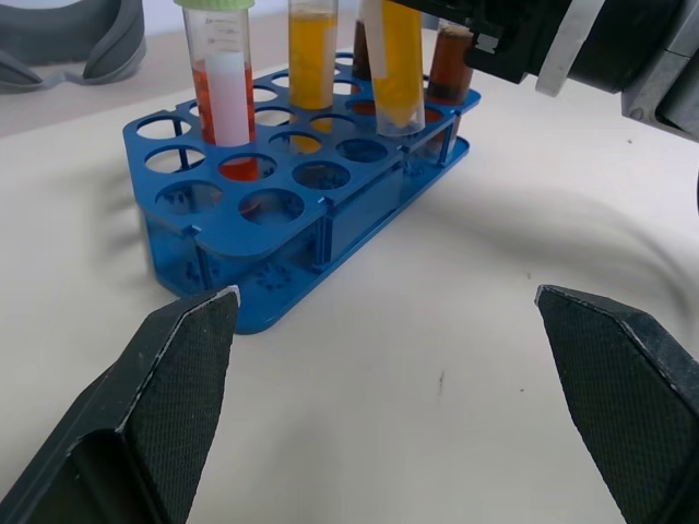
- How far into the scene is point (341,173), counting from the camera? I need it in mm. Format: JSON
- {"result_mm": 212}
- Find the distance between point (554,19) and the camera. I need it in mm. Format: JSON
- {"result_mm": 159}
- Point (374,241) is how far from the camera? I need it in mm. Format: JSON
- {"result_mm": 242}
